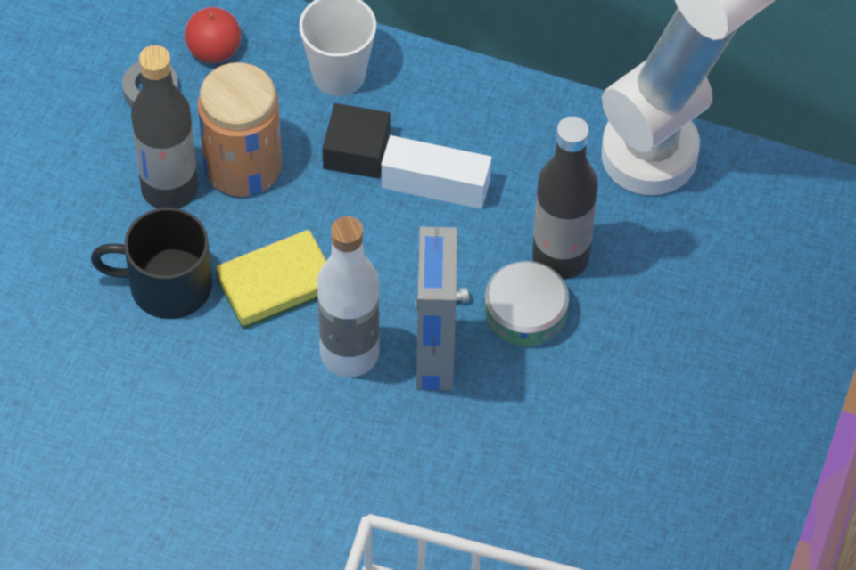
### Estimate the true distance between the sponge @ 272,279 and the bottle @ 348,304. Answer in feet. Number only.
0.6

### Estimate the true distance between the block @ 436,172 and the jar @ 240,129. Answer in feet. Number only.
0.7

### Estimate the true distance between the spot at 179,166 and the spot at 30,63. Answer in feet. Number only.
0.9

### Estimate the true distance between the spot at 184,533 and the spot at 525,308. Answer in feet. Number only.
1.4

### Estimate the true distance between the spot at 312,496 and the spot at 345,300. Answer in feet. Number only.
0.7

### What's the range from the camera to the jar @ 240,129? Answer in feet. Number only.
9.8

